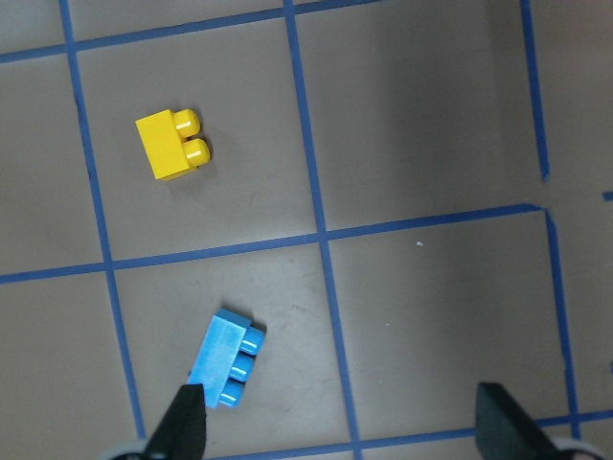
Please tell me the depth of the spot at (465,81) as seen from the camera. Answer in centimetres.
Its depth is about 45.2 cm.

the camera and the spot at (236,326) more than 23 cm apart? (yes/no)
yes

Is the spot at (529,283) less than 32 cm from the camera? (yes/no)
no

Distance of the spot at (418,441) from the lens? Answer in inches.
19.3 in, roughly.

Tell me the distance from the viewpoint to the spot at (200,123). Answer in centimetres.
The spot at (200,123) sits about 46.9 cm away.

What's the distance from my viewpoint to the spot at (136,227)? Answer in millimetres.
The depth is 483 mm.

